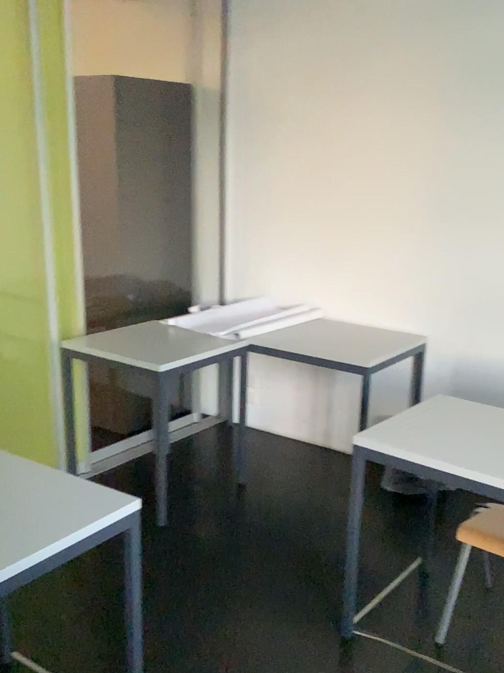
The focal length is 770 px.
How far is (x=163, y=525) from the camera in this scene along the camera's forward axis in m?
3.32

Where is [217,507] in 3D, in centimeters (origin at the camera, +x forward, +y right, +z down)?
(349, -16, 78)

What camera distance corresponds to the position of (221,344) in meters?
3.49

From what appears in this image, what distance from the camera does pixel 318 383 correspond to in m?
4.19

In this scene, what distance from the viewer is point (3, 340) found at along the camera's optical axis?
3.35 meters

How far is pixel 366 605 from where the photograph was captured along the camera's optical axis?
2.71m

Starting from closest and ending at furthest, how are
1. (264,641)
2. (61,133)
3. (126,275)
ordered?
(264,641), (61,133), (126,275)

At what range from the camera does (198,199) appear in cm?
440

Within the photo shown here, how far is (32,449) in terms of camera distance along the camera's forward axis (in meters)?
3.58

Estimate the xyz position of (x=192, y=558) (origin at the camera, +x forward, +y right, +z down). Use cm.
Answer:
(305, -24, 89)

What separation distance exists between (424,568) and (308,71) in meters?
2.42

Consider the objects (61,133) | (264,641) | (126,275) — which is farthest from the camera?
(126,275)

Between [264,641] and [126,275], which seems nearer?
[264,641]

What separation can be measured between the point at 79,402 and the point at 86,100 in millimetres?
1476

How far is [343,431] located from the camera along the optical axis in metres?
4.12

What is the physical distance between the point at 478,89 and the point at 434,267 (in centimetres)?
80

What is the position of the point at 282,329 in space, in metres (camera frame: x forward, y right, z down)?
(3.69, 0.15, -0.03)

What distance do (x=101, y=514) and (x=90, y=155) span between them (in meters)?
2.52

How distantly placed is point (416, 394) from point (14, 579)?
2534 millimetres

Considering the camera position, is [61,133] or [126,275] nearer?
[61,133]

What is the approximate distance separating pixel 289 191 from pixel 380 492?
1.61 m

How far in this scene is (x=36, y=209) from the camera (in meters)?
3.35
